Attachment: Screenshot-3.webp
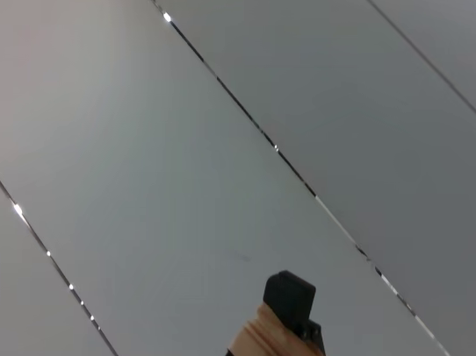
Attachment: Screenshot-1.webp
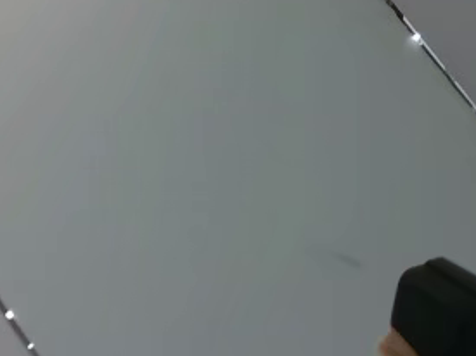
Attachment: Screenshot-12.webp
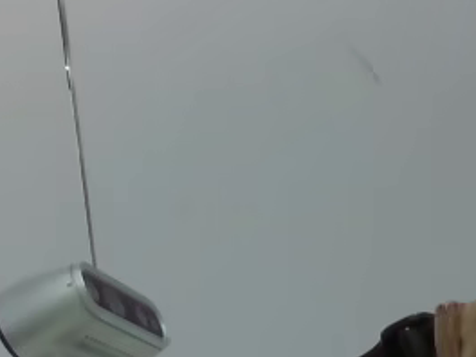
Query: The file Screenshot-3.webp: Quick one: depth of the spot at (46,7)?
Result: 952 mm
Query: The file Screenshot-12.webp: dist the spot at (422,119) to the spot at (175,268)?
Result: 228 mm
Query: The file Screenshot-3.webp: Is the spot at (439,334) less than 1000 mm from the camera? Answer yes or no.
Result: yes
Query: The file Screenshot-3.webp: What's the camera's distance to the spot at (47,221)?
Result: 807 mm
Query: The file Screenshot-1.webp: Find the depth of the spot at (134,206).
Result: 801 mm
